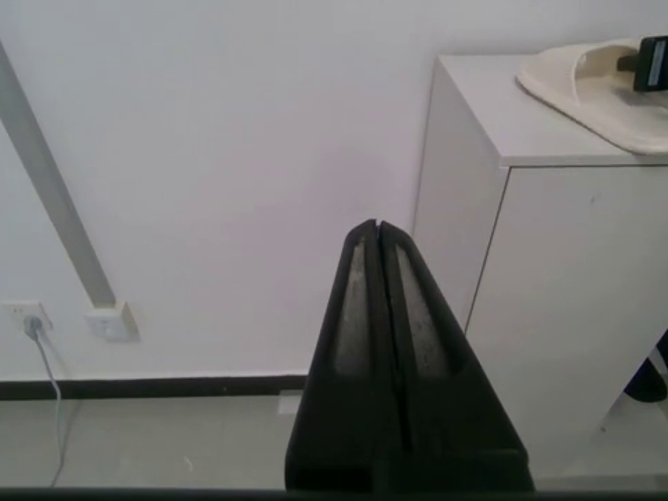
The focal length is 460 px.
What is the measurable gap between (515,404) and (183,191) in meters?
0.553

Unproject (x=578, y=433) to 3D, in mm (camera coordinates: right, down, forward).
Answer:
(369, 277, 677)

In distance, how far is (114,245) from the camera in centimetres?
73.9

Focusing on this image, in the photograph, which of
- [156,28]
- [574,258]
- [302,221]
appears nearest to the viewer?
[574,258]

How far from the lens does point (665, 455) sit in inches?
30.77

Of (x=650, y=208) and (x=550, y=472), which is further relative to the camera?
(x=550, y=472)

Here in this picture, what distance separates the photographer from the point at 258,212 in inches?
27.78

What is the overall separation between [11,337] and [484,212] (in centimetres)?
91.0

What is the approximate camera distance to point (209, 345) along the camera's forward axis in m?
0.909

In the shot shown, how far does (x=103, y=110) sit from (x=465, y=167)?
0.465 metres

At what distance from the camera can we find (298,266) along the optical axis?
2.554 ft

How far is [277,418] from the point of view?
96.5 centimetres

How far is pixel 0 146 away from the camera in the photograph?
0.623m

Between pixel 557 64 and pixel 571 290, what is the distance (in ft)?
0.724

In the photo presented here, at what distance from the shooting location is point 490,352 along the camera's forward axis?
1.671ft

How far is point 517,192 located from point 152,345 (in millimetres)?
773

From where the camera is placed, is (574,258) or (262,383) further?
(262,383)

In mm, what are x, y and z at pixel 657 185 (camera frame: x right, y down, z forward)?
(271, -54, 376)

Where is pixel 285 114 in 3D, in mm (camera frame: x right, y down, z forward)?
(-64, -181, 611)

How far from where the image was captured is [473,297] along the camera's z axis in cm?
44.6

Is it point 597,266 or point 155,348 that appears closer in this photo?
point 597,266

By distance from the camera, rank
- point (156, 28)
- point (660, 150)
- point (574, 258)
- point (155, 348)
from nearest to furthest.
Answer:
point (660, 150) → point (574, 258) → point (156, 28) → point (155, 348)

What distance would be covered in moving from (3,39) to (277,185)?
1.207 ft
